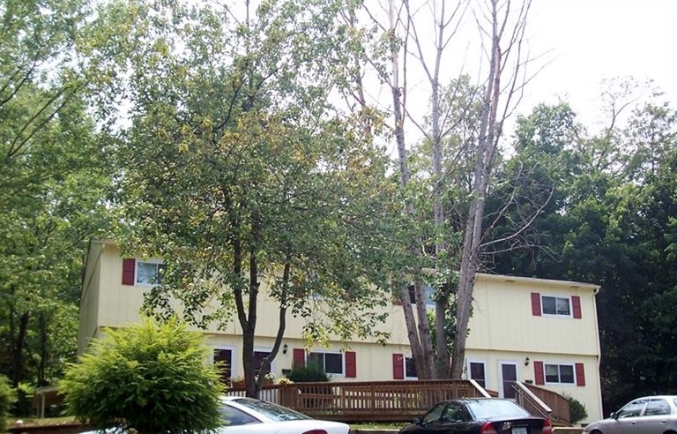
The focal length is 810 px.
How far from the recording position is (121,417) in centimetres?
1078

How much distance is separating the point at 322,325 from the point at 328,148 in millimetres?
4428

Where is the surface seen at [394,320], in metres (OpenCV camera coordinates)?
(1.99, 3.68, 28.80)

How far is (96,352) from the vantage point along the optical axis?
11398 millimetres

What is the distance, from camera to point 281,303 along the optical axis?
57.8ft

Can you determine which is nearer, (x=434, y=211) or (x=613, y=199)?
(x=434, y=211)

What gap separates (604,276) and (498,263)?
17.5 feet

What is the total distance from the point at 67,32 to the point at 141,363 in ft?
50.7

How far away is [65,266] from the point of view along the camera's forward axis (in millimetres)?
31703

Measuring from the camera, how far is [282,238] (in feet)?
54.3

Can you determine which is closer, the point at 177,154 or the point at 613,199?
the point at 177,154

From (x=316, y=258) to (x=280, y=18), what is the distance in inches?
207

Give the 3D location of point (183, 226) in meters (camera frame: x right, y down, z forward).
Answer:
(-3.22, 0.19, 16.86)

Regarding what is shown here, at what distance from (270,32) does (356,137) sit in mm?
2941

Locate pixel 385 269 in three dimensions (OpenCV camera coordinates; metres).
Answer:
(1.04, 1.16, 17.88)

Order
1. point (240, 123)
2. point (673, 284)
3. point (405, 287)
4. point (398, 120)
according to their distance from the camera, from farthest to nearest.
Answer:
1. point (673, 284)
2. point (398, 120)
3. point (405, 287)
4. point (240, 123)

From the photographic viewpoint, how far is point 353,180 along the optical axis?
17.5 m

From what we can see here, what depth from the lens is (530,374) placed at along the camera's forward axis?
30922mm

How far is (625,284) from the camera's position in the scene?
1593 inches

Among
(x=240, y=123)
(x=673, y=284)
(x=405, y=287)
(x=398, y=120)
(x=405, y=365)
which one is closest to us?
(x=240, y=123)

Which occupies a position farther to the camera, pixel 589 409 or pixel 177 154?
pixel 589 409

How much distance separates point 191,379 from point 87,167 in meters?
12.1

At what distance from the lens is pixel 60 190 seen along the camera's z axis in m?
26.1
